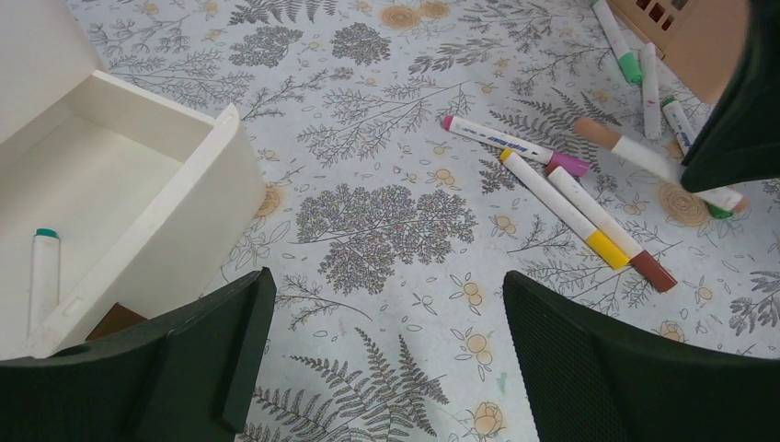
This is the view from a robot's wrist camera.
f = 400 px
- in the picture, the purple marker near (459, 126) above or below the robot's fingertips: above
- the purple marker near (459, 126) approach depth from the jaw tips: 19.2 cm
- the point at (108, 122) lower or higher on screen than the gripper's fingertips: higher
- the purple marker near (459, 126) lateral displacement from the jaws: right: 5.8 cm
